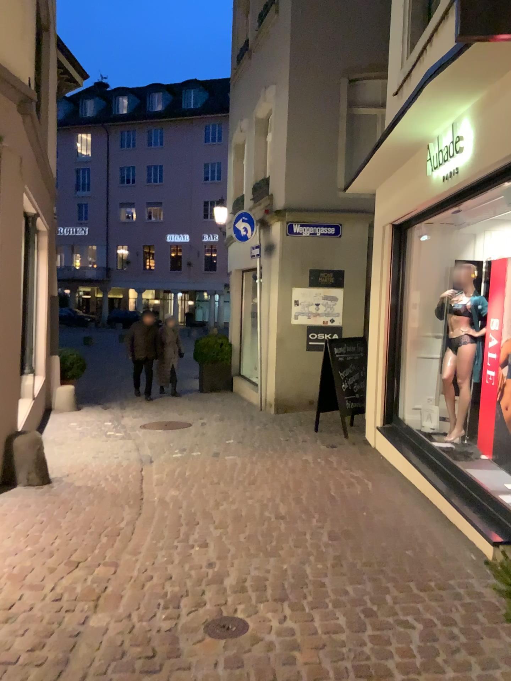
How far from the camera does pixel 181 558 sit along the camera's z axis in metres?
3.36

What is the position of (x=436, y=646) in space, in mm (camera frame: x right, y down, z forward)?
(775, 1334, 2414)

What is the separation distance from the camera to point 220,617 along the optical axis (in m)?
2.67

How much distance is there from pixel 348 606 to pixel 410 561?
2.27ft

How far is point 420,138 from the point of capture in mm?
4359

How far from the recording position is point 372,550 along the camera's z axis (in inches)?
136

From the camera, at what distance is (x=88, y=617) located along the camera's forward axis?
2.65 metres

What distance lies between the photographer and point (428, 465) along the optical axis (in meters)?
4.99

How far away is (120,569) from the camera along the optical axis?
3.19m

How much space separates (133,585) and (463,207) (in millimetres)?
3777

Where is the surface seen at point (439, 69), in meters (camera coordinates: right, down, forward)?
(1.01, -1.44, 3.11)

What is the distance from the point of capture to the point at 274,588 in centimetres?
296

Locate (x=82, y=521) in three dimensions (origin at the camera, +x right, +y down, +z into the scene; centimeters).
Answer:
(-119, 131, 394)

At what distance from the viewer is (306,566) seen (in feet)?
10.6
